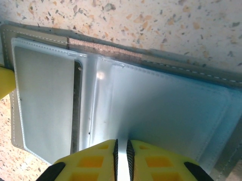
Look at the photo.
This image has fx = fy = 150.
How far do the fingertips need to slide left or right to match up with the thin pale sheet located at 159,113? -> Right 0.7in
